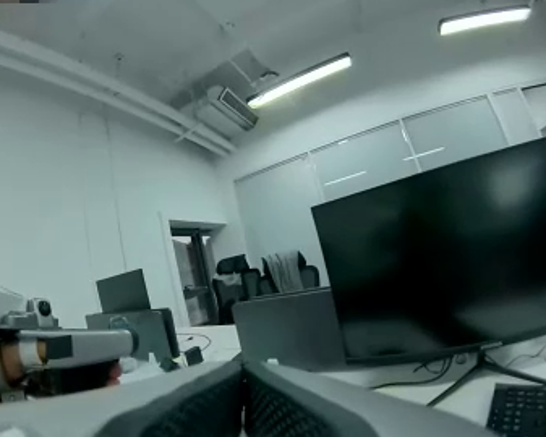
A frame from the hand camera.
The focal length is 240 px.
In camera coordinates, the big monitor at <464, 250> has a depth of 0.399m.
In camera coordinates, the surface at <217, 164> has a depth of 3.852m.
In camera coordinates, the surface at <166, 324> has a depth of 0.921m.
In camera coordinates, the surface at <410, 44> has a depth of 2.813m.
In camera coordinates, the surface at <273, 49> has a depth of 2.749m.
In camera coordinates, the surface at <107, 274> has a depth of 1.701m.
